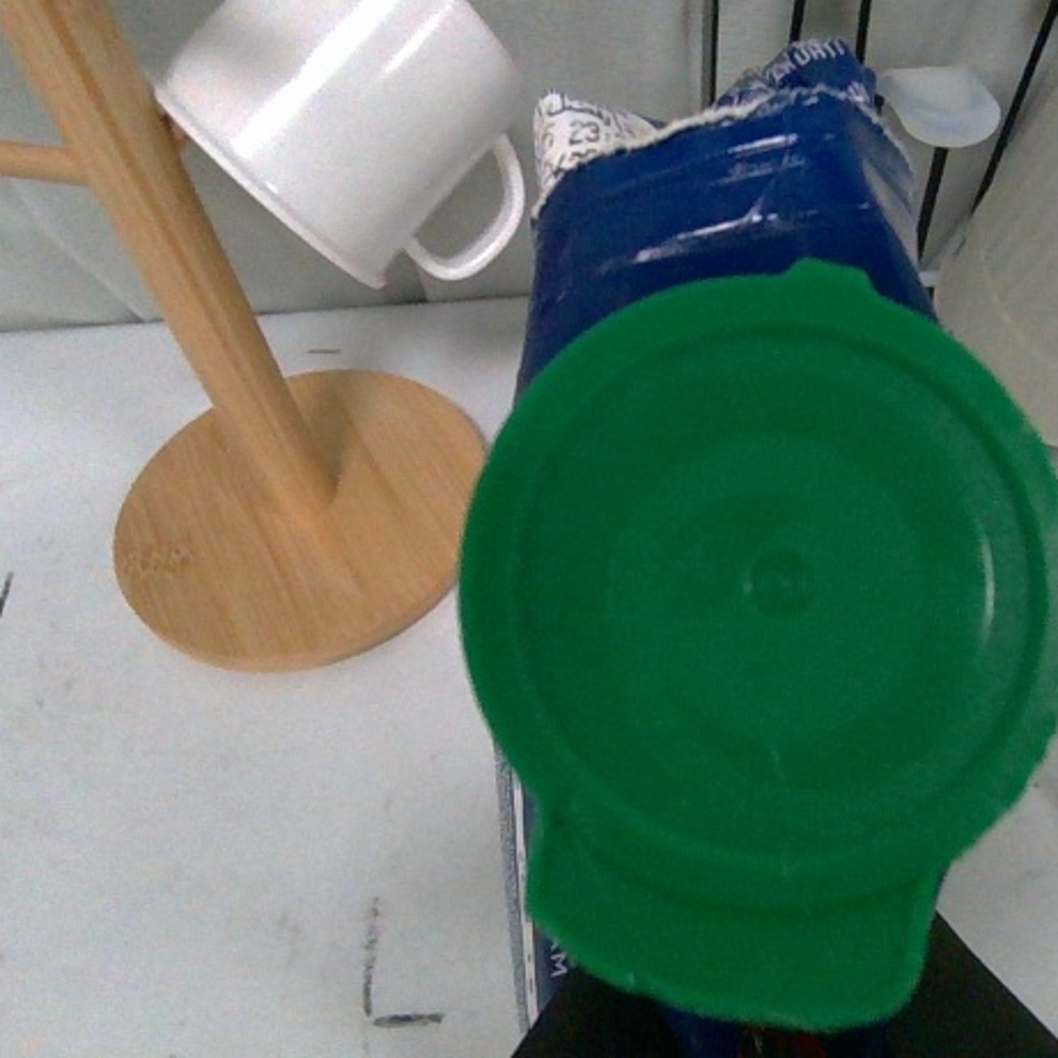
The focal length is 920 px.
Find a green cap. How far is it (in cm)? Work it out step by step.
Pixel: (774, 623)
Edge pixels: (570, 958), (924, 320)
Span in the image = sqrt((924 - 570)^2 + (958 - 320)^2) = 730 px
Physical span ≈ 4.4 cm
Distance from the camera = focal length * physical span / span in the image = 920 * 4.4 / 730 = 5.5 cm
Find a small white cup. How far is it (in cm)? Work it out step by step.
Pixel: (349, 95)
Edge pixels: (276, 215), (473, 9)
Span in the image = sqrt((473 - 276)^2 + (215 - 9)^2) = 285 px
Physical span ≈ 6.5 cm
Distance from the camera = focal length * physical span / span in the image = 920 * 6.5 / 285 = 21.0 cm
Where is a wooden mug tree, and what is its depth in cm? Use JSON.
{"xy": [294, 519], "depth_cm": 30.2}
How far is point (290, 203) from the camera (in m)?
0.21
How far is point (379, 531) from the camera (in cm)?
30.2
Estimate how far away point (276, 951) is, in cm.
23.5
